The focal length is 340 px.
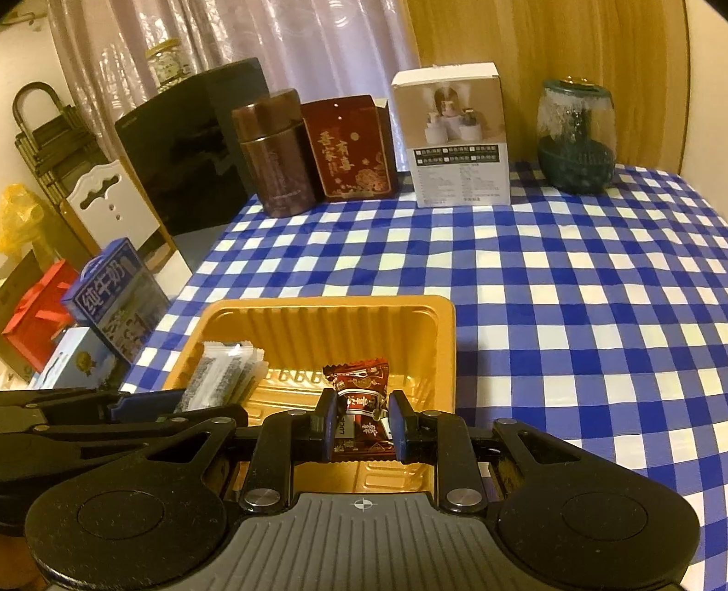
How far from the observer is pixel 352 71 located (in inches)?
45.86

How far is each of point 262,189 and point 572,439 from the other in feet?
1.716

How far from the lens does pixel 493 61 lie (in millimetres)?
412

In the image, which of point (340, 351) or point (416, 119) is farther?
point (416, 119)

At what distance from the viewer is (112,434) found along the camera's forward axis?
95 millimetres

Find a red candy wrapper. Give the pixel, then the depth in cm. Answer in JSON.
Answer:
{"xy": [359, 382], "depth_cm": 15.0}

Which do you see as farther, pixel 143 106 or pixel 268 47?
pixel 268 47

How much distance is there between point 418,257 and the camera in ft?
1.282

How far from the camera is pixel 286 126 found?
0.458m

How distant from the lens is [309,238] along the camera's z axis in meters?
0.471

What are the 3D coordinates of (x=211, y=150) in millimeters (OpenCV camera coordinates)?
(-339, -328, 667)

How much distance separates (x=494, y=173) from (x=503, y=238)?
0.095 meters

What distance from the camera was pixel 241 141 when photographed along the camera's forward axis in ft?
1.548

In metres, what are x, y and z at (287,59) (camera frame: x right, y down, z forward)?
(-0.307, -0.974, 1.140)

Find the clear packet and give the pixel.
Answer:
(221, 375)

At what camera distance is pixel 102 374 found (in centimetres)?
61.5

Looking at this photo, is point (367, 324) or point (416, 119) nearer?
point (367, 324)

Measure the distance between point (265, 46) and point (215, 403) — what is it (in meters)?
1.496

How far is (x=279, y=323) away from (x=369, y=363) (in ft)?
0.468
